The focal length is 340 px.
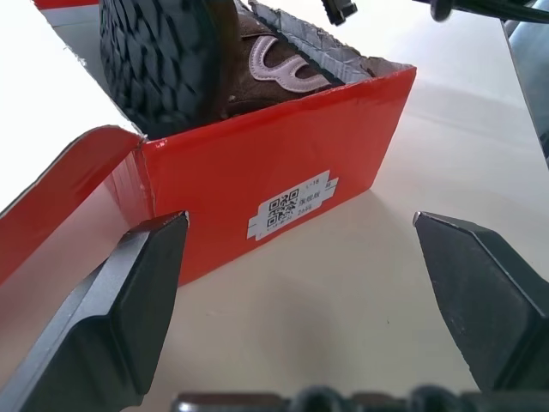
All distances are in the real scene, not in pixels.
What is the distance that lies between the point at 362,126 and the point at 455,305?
8.1 centimetres

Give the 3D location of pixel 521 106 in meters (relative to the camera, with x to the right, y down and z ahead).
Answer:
(0.207, -0.085, 0.279)

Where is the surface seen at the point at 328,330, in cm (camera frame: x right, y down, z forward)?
(2.0, 4.5, 12.5)

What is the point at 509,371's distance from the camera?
66 millimetres

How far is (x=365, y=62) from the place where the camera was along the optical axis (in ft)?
0.492

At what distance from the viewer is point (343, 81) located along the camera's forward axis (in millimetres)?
158

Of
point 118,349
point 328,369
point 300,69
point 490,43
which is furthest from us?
point 490,43

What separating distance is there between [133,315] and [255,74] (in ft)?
0.390

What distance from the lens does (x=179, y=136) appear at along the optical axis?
8.8 centimetres

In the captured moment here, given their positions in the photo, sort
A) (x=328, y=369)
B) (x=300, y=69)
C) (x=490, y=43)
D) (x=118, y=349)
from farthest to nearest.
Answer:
(x=490, y=43) > (x=300, y=69) > (x=328, y=369) > (x=118, y=349)

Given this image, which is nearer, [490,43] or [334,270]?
[334,270]

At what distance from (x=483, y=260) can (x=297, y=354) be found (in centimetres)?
7.0

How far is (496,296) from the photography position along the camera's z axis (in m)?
0.070

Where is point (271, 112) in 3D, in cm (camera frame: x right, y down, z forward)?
(-0.1, -2.9, 10.4)

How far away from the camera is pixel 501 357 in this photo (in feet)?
0.224

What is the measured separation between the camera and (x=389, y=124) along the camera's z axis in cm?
15.3

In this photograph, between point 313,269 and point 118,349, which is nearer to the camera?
point 118,349

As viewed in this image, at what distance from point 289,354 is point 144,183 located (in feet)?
0.247

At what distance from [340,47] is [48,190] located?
0.133m

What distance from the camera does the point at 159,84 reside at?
11.6 cm

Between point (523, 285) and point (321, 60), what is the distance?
5.15 inches

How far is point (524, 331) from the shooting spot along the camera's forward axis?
0.207 ft

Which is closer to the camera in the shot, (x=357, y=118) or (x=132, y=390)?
(x=132, y=390)
